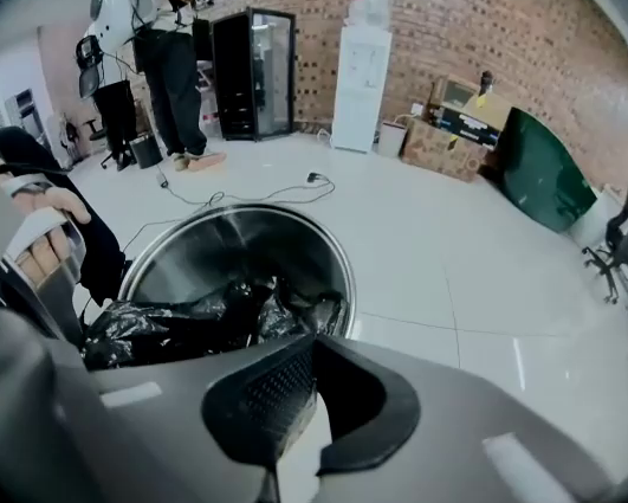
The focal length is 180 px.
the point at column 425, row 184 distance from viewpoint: 969 mm.
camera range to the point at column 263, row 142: 1338 mm.
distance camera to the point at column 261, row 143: 1314 mm.
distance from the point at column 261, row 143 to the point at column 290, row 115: 423 mm.
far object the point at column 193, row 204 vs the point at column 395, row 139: The point at column 395, row 139.
